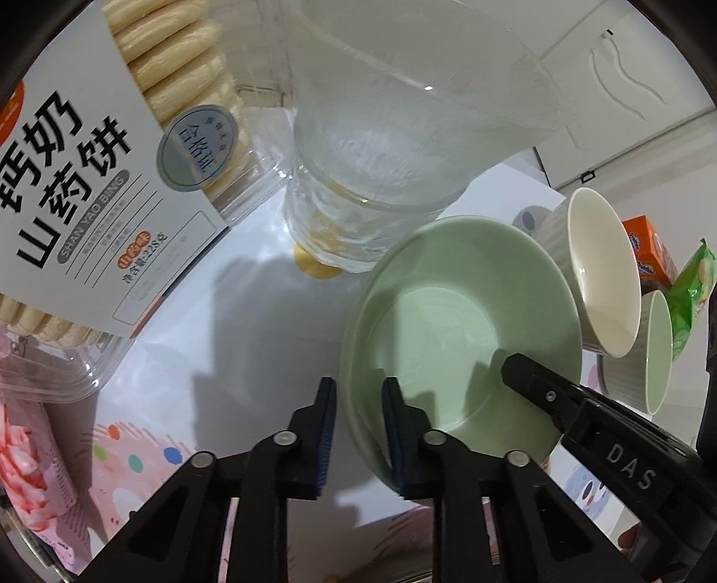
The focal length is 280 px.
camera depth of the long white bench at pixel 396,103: No long white bench in this image
